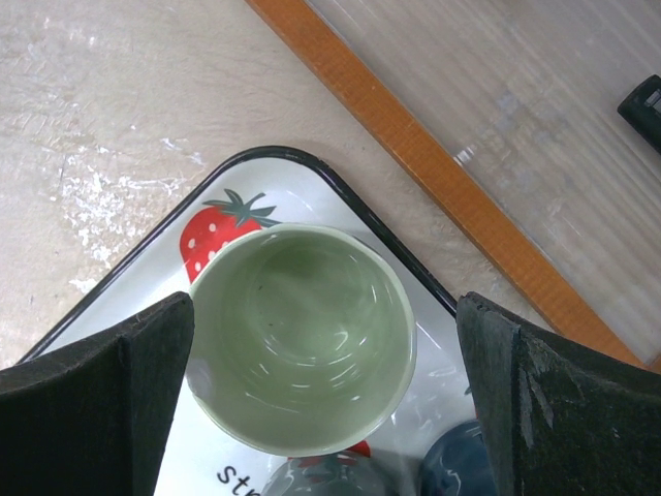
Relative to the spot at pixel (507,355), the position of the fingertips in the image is higher.
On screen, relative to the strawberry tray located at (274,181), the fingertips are lower.
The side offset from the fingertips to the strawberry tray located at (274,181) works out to 0.028 meters to the left.
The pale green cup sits 0.100 meters from the gripper's fingertips.
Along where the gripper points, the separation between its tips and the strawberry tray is 0.102 meters.
